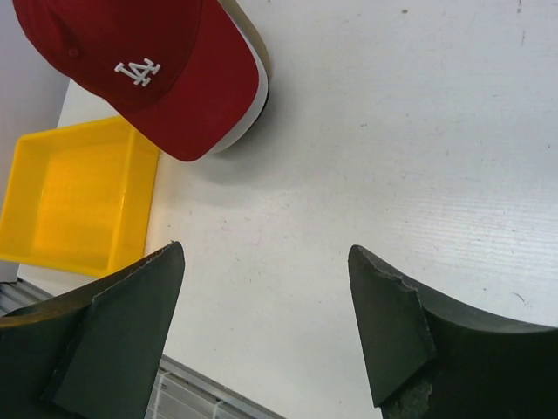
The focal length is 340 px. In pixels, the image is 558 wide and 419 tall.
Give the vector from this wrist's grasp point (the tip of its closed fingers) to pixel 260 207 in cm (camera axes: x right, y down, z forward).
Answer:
(-1.8, -2.6, 29.3)

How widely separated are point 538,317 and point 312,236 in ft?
0.73

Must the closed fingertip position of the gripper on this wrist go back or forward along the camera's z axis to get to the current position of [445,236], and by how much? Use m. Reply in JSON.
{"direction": "forward", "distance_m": 0.181}

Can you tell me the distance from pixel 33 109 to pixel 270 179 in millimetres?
631

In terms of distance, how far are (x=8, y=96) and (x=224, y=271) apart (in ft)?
2.08

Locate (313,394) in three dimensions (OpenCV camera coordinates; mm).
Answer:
(37, 195, 368)

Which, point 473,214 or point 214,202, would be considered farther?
point 214,202

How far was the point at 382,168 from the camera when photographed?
1.224 ft

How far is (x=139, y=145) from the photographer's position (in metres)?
0.51

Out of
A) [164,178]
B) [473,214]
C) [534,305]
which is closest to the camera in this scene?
[534,305]

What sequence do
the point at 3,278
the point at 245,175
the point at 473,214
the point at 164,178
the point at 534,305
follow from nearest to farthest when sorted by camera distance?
the point at 534,305 → the point at 473,214 → the point at 245,175 → the point at 164,178 → the point at 3,278

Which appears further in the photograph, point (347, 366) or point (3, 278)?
point (3, 278)

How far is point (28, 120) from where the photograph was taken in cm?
73.4

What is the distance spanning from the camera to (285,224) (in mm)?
420

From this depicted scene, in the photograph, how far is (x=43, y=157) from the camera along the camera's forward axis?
2.322 feet

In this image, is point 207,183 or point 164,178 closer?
point 207,183

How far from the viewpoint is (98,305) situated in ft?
0.27

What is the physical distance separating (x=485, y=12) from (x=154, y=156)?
46.8cm

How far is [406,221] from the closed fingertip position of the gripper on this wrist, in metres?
0.24

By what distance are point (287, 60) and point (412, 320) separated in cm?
44.9

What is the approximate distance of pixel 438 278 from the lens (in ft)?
1.08

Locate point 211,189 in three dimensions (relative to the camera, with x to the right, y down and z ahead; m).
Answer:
(-0.097, -0.036, 0.490)

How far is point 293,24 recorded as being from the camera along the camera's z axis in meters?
0.47

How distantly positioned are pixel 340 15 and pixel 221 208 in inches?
11.61

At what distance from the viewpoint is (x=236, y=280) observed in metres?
0.44

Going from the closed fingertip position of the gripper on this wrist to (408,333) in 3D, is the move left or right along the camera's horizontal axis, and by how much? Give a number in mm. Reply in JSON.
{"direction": "right", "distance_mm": 37}

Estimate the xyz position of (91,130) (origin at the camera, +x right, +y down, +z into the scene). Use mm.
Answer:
(-319, -143, 576)
